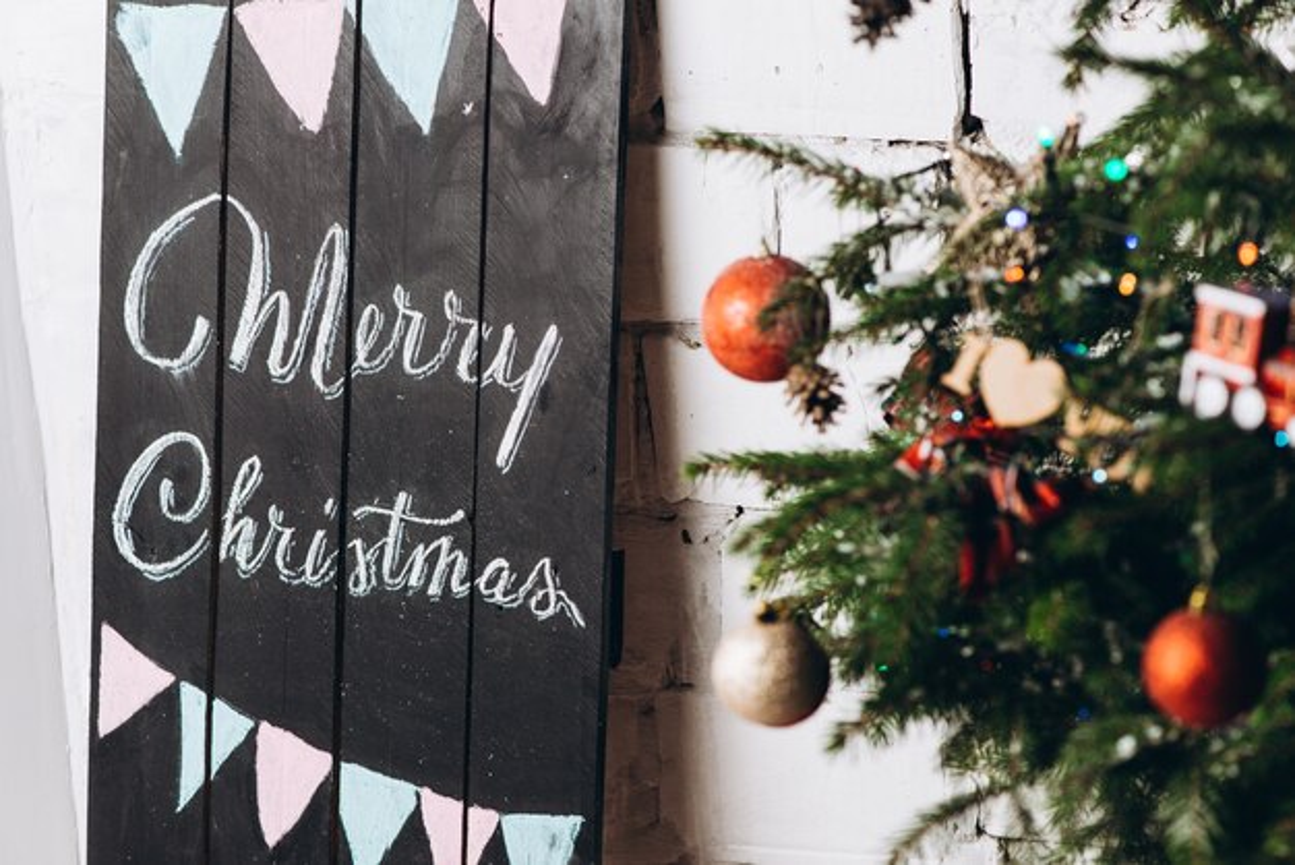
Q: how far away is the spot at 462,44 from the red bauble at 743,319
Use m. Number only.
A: 0.53
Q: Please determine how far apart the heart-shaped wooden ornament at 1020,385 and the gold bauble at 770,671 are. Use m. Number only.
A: 0.21
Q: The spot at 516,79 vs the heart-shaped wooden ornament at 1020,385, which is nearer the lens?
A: heart-shaped wooden ornament at 1020,385
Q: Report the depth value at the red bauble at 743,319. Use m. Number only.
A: 1.32
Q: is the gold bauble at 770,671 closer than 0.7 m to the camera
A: Nope
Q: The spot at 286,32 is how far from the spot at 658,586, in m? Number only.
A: 0.52
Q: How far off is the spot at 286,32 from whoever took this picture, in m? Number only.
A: 1.78
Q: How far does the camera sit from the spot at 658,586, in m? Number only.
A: 1.84
